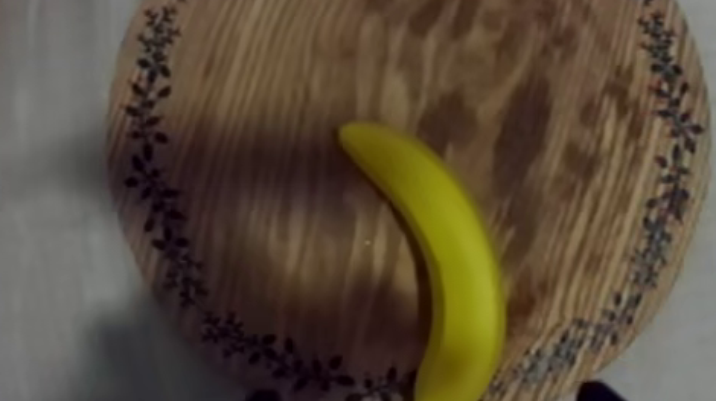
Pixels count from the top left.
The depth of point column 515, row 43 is 12.0 inches.
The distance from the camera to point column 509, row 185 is 12.0 inches.
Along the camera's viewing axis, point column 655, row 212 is 11.8 inches out.
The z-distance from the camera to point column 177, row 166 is 11.9 inches.
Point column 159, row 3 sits 12.0 inches from the camera.
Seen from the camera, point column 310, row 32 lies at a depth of 12.0 inches.
